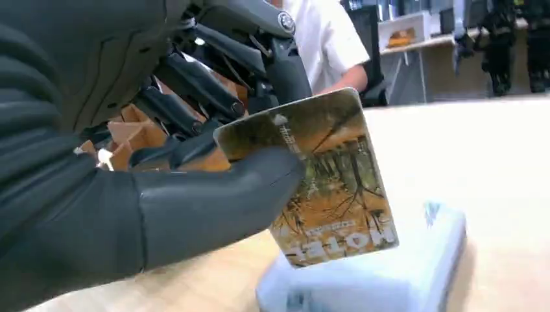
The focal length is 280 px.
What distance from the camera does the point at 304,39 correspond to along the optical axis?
0.907m

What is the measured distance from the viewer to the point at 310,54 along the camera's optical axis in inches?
36.22

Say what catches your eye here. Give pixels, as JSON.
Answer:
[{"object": "pale sensor", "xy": [389, 273]}, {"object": "yellow-brown card", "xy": [327, 185]}]

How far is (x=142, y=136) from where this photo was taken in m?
0.303

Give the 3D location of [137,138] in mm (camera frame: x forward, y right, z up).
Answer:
(301, -147, 21)

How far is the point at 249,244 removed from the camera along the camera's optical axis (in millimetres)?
238

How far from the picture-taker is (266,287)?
166 mm

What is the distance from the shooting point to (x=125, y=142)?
0.297 meters

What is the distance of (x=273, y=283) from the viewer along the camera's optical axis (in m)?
0.167

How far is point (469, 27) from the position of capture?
188.1cm

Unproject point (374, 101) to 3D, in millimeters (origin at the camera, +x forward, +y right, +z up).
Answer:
(964, 346, 192)
